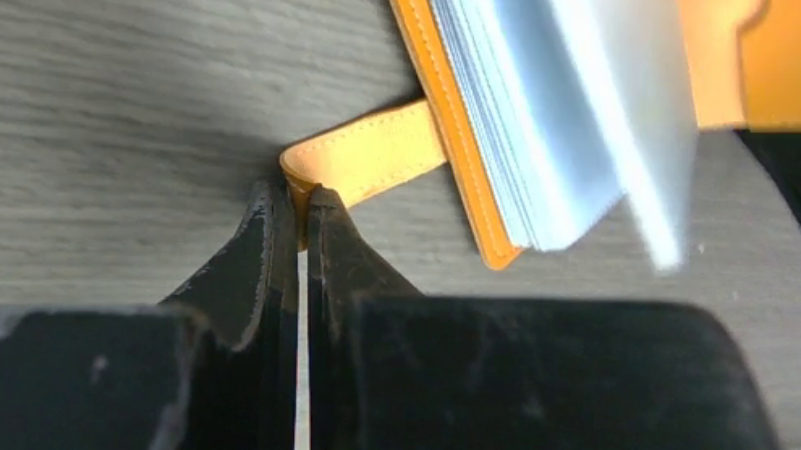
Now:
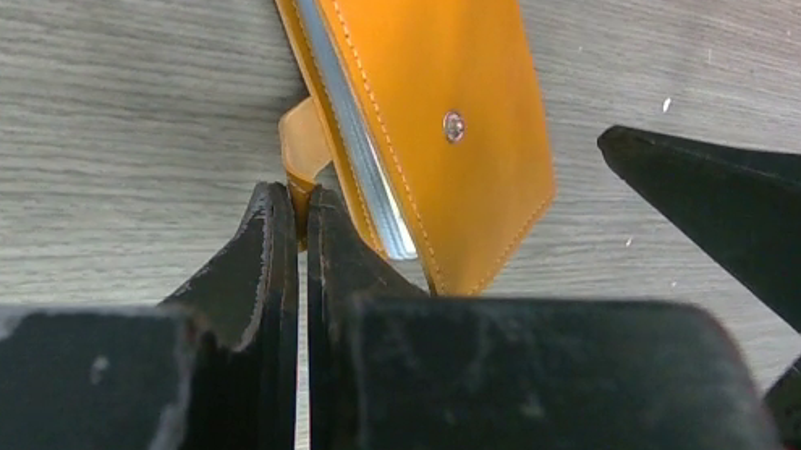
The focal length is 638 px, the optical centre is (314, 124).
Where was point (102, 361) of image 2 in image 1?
on the gripper
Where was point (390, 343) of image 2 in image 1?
on the gripper
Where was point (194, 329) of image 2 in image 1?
on the gripper
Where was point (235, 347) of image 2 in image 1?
on the gripper
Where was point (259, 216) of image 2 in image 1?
on the gripper
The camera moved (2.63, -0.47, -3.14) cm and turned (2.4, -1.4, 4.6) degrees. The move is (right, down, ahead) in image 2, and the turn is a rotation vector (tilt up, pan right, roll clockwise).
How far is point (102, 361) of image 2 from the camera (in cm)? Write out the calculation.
In image 1: it moves with the camera, so can't triangulate
Estimated depth ≈ 3.2 cm
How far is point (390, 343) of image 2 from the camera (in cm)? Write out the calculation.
In image 1: it moves with the camera, so can't triangulate
Estimated depth ≈ 3.3 cm
